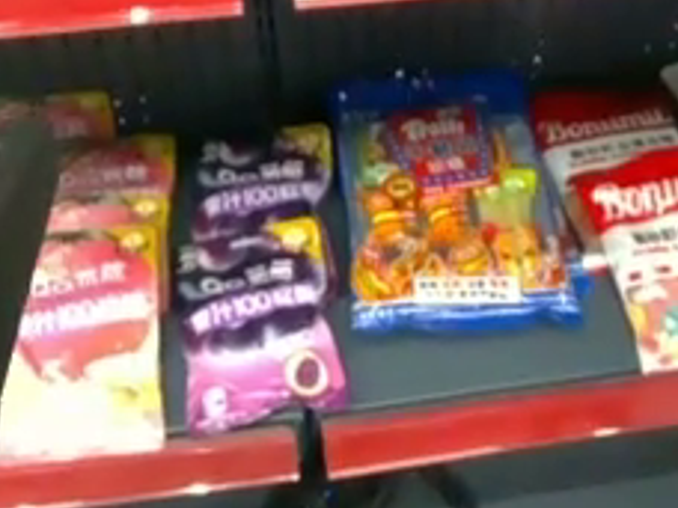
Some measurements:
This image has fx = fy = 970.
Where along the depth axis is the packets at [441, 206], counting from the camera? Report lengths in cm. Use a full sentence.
In camera coordinates, the packets at [441, 206] has a depth of 72.0 cm.
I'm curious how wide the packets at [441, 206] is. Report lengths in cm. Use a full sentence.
In reality, the packets at [441, 206] is 14.8 cm wide.
